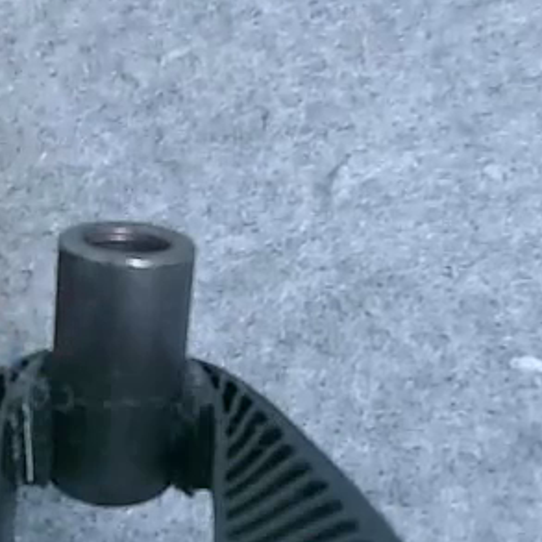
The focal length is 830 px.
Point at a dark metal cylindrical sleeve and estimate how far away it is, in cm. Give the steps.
Position in the image: (126, 274)
Endpoints: (107, 504), (126, 224)
Size in pixels = sqrt((126 - 107)**2 + (504 - 224)**2) = 281 px
Physical size ~ 4.0 cm
Depth = focal length * physical size / size in pixels = 830 * 4.0 / 281 = 11.8 cm
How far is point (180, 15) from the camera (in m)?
0.256
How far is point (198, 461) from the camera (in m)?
0.116
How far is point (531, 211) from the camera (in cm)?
20.6
